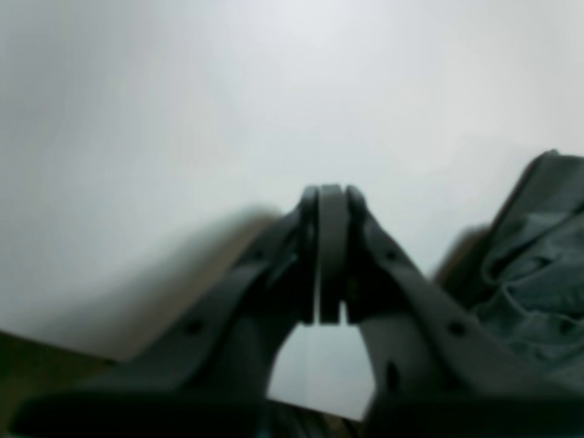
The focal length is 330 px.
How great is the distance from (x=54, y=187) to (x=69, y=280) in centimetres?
3.2

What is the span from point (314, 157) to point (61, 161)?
0.086 metres

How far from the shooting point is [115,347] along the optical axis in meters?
0.132

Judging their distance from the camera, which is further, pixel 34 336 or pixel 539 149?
pixel 539 149

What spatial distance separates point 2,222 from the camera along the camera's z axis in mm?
108

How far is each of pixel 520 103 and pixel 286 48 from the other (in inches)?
5.59

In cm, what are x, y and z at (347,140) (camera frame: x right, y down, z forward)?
(2.5, -3.4, 14.3)

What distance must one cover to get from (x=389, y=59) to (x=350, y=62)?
0.065ft

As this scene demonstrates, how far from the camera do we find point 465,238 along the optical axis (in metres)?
0.188

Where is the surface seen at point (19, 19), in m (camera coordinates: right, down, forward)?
(-0.073, -0.054, 0.097)

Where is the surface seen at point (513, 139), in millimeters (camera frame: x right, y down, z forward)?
(131, -47, 182)

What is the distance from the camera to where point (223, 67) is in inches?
4.68

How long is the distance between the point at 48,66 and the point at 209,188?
5.6cm

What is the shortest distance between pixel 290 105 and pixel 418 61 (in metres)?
0.066

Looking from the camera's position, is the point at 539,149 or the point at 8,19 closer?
the point at 8,19

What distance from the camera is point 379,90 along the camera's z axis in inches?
5.60

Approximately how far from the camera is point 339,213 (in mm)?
99

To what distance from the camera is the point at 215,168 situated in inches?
4.95

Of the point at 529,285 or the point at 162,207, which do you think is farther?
the point at 529,285

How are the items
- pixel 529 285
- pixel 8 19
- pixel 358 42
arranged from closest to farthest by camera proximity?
pixel 8 19, pixel 358 42, pixel 529 285

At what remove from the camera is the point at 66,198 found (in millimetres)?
112

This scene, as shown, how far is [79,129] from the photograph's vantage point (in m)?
0.107

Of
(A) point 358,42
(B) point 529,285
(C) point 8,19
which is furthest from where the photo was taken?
(B) point 529,285
